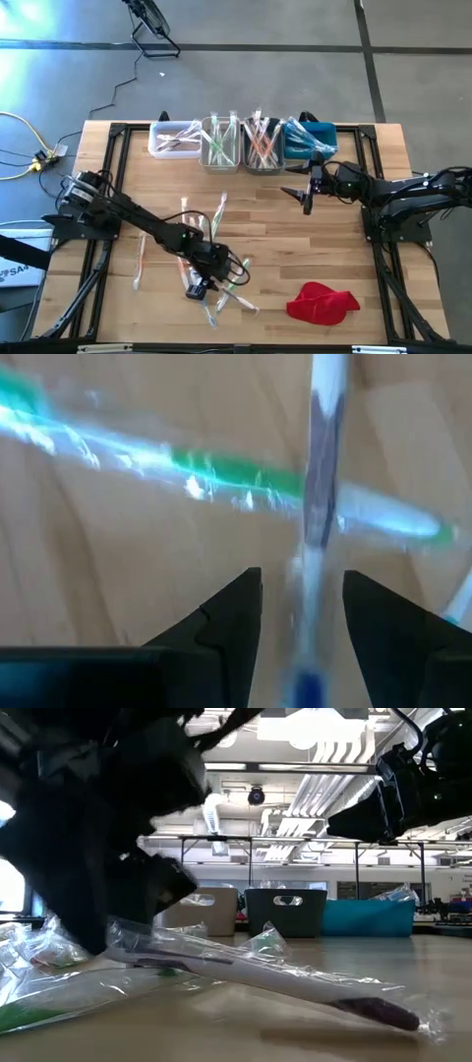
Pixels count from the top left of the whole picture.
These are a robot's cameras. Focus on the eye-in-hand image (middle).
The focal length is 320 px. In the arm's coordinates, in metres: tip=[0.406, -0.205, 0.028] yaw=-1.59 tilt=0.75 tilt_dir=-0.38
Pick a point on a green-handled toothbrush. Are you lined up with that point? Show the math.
Green-handled toothbrush: at (224, 478)
Where the gripper would land, going straight down: (296, 593)
Error right in the picture ≈ -0.029 m
Error up in the picture ≈ 0.039 m
Picture right, in the arm's axes = (cos(yaw), sin(yaw)) = (cos(-1.59), sin(-1.59)) = (-0.019, -1.000)
Picture up, in the arm's axes = (-sin(yaw), cos(yaw)) = (1.000, -0.019)
Move = error right · picture right + error up · picture up = -0.029 · (-0.019, -1.000) + 0.039 · (1.000, -0.019) = (0.040, 0.028) m
Target = tip + move = (0.406, -0.205) + (0.040, 0.028) = (0.446, -0.177) m
Length of the move = √(0.040² + 0.028²) = 0.049 m
Lined up (within 0.02 m)? 0.049 ≥ 0.02, so no
